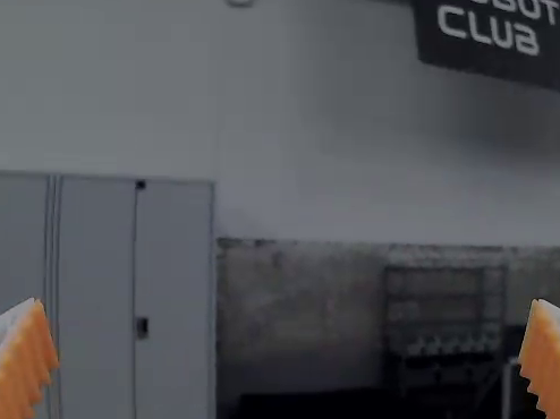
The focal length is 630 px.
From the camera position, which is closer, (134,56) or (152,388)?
(152,388)

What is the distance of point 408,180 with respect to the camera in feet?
5.858

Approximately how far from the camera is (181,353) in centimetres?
116.2

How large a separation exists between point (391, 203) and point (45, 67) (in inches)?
41.34

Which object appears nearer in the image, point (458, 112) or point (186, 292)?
point (186, 292)

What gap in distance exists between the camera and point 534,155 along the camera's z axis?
1.925 metres

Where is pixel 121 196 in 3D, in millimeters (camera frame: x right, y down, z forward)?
(-302, -25, 1162)

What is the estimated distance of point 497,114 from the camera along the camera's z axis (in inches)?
75.08

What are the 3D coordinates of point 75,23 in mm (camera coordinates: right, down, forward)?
(-578, -525, 1599)

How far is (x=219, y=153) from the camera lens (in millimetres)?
1657

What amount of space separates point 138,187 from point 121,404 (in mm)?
424

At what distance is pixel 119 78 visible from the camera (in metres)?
1.614

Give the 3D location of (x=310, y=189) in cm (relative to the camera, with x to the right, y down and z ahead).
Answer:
(8.2, -5.4, 170.6)

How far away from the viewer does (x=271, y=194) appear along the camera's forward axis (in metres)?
1.676

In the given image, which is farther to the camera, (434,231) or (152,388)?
(434,231)

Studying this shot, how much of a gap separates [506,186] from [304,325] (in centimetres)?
80.5

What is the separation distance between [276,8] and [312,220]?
0.633 meters

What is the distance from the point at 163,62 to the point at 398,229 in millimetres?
807

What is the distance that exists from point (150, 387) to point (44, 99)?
33.64 inches

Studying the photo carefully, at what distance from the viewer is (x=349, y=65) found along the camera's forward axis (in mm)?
1792

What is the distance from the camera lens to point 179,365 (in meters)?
1.158
